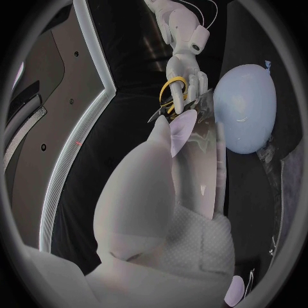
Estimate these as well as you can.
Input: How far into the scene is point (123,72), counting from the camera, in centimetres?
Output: 117.5 centimeters
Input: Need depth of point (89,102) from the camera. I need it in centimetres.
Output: 106.2 centimeters
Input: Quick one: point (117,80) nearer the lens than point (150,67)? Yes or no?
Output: no
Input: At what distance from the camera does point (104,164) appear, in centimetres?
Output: 85.1 centimeters
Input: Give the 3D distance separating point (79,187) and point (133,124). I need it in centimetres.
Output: 91.1 centimeters
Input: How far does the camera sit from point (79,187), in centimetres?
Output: 77.8 centimeters
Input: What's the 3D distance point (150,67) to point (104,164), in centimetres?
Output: 122.8 centimeters
